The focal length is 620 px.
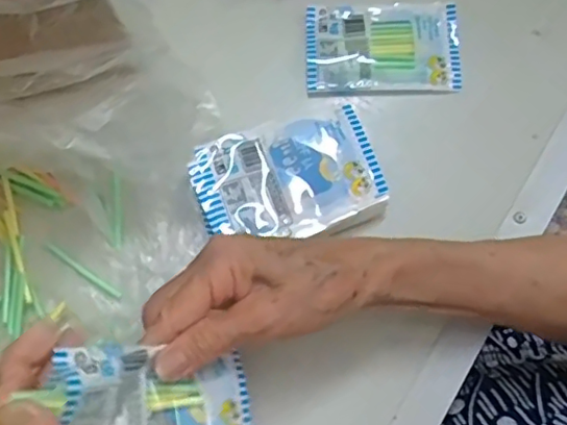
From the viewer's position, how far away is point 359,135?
390mm

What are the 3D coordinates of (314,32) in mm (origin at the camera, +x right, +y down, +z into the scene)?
(21, -126, 431)

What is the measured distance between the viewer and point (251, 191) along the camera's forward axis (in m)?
0.382

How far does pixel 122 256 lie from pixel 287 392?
0.132m

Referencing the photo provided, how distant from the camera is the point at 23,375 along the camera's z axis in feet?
0.947

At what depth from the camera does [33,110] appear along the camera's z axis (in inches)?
13.42

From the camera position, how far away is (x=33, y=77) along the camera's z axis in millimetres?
326

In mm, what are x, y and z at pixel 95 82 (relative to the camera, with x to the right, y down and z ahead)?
(-106, -73, 350)

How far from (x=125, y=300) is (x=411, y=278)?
18.0 centimetres

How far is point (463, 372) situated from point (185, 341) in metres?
0.173

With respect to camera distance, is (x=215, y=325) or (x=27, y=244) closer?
(x=215, y=325)

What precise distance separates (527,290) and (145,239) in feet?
0.749

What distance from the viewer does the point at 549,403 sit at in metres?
0.400

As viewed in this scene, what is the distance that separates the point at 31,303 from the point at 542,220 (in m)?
0.324

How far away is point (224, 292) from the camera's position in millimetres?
297

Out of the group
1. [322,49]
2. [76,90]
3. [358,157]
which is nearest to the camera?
[76,90]

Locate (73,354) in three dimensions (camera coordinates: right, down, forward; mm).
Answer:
(-93, 63, 276)

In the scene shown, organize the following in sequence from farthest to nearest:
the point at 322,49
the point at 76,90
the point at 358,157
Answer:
the point at 322,49 → the point at 358,157 → the point at 76,90

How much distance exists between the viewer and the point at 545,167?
39.3 centimetres

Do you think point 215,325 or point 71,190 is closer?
point 215,325

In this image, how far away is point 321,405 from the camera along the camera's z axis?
366mm

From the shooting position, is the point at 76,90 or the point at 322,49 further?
the point at 322,49

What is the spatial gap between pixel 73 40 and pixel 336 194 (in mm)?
172
